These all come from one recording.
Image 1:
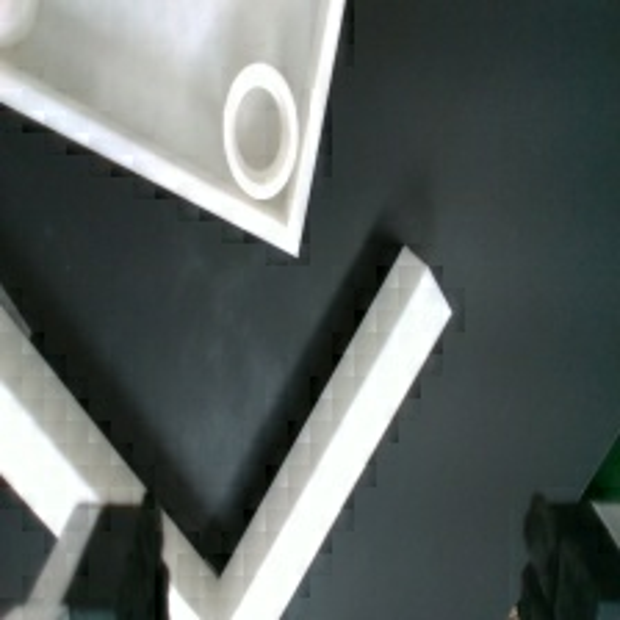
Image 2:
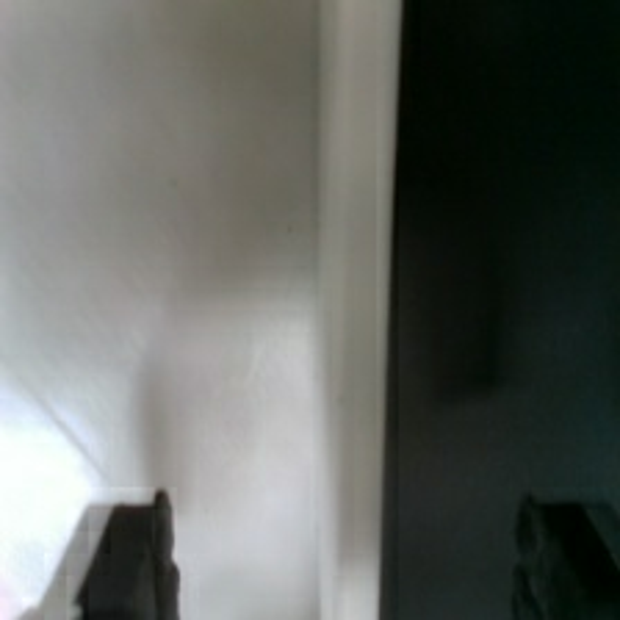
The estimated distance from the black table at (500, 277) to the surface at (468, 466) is 2.7 centimeters.
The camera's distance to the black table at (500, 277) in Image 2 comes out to 9.4 centimeters.
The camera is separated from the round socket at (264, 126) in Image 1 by 21.3 centimeters.
